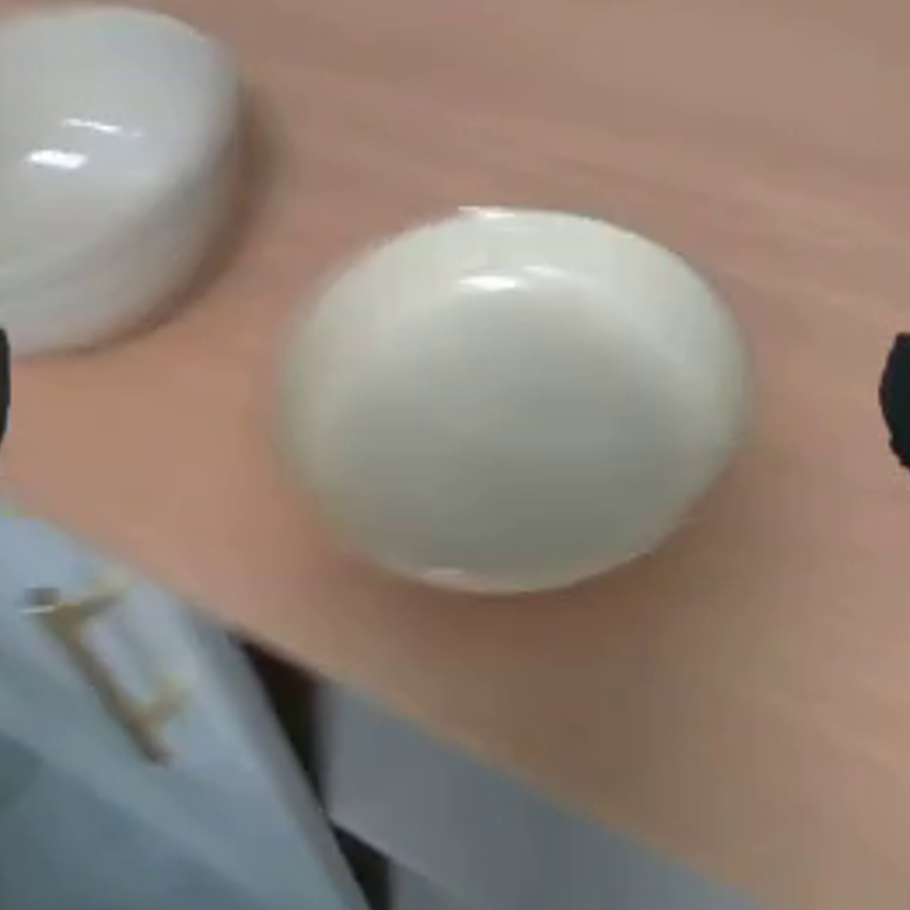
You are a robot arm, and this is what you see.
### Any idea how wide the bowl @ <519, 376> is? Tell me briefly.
Maybe 13.3 centimetres.

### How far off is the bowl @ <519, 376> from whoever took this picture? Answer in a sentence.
I'd say 34.5 centimetres.

